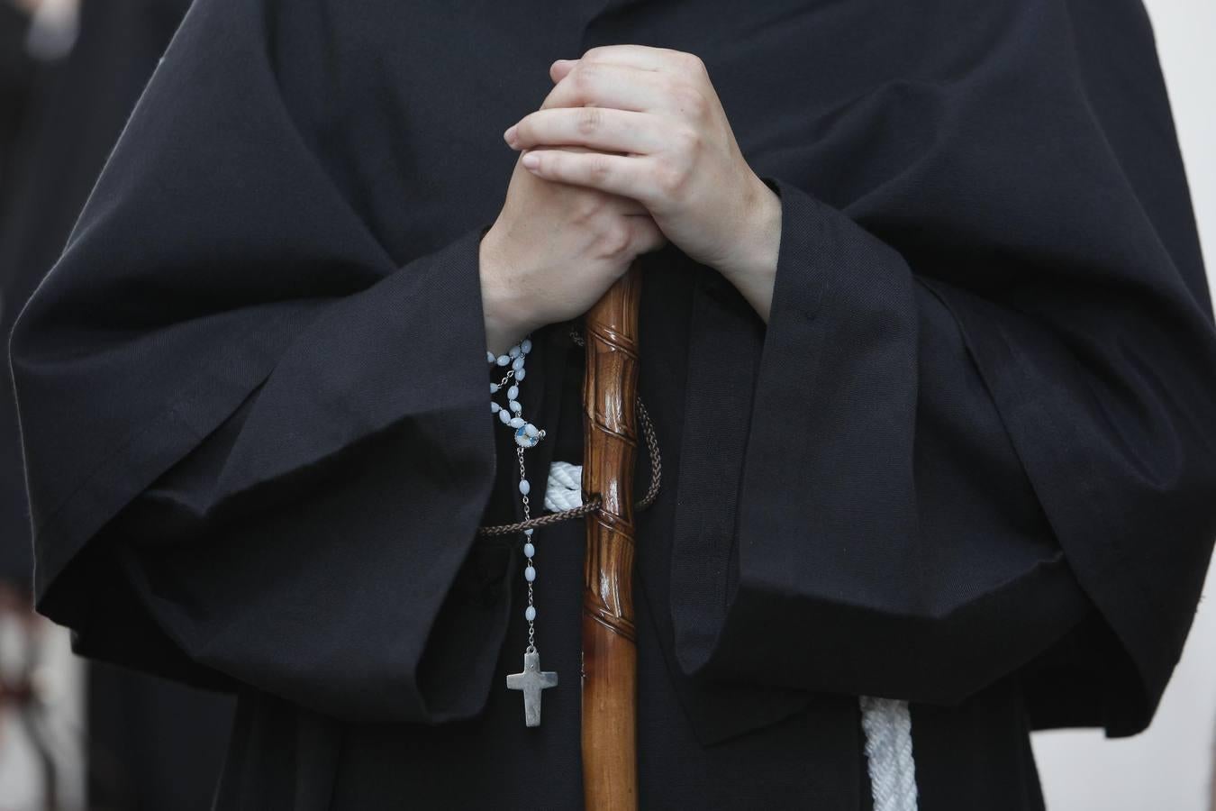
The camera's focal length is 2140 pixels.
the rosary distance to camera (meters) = 1.3
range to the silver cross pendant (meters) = 1.2
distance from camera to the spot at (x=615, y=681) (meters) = 1.2
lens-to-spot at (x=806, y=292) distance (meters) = 1.2
